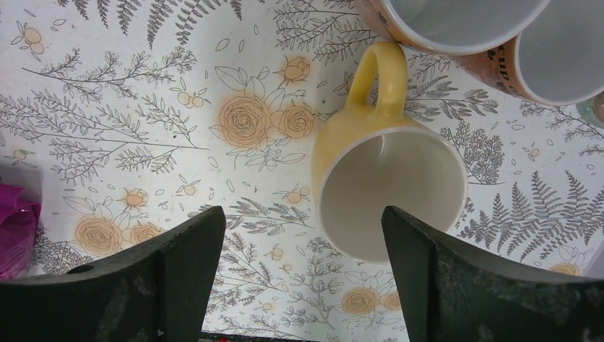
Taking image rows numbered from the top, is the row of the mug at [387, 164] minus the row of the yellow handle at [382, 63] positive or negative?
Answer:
positive
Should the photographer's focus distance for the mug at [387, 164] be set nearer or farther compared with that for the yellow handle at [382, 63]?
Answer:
farther
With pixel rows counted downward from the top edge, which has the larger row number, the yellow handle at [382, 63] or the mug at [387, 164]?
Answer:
the mug
